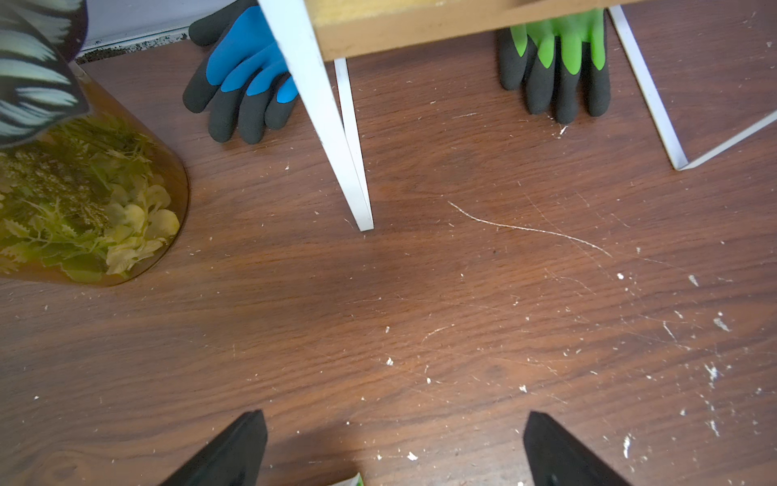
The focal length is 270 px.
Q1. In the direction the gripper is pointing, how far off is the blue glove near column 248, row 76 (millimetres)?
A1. 236 millimetres along the approach axis.

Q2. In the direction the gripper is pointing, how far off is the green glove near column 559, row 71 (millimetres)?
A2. 233 millimetres along the approach axis.

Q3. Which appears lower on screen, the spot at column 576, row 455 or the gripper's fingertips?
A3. The spot at column 576, row 455 is lower in the camera image.

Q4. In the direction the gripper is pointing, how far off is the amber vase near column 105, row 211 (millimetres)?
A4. 126 millimetres along the approach axis.

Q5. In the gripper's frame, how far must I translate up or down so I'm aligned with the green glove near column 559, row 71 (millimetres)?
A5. Go 122 millimetres up.

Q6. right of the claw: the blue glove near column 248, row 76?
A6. Nope

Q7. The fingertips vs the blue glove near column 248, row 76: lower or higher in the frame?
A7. In the frame, the fingertips appear lower than the blue glove near column 248, row 76.

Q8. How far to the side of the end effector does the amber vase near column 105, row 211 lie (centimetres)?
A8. Looks like 20.1 centimetres to the left.

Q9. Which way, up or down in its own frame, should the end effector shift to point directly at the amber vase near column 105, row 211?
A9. The gripper should go up.

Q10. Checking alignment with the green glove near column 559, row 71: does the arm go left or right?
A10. Looks like right.

